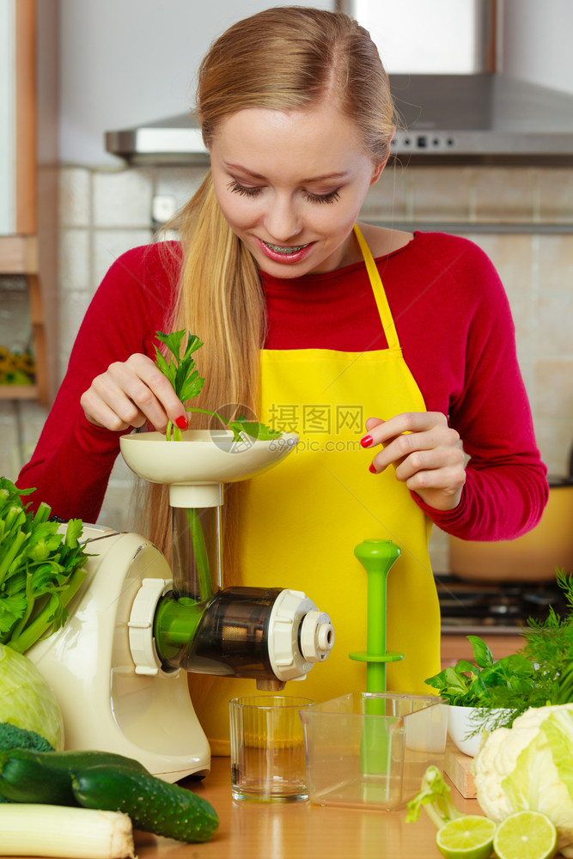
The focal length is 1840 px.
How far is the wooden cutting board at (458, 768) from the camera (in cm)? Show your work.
Endpoints: (448, 737), (475, 797)
True span ≈ 6.4 cm
Span in pixels = sqrt((475 - 448)^2 + (797 - 737)^2) = 66 px
Depth = focal length * true span / span in pixels = 1840 * 6.4 / 66 = 178.4 cm
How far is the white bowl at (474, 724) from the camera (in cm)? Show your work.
Endpoints: (448, 710), (509, 710)
True span ≈ 6.0 cm
Span in pixels = 509 - 448 = 61 px
Depth = focal length * true span / span in pixels = 1840 * 6.0 / 61 = 181.0 cm
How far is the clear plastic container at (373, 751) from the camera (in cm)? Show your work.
Endpoints: (305, 748), (445, 748)
True span ≈ 13.1 cm
Span in pixels = 445 - 305 = 140 px
Depth = focal length * true span / span in pixels = 1840 * 13.1 / 140 = 172.2 cm
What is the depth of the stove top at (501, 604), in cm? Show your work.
Endpoints: (439, 603), (568, 610)
True span ≈ 26.3 cm
Span in pixels = sqrt((568 - 439)^2 + (610 - 603)^2) = 129 px
Depth = focal length * true span / span in pixels = 1840 * 26.3 / 129 = 375.1 cm
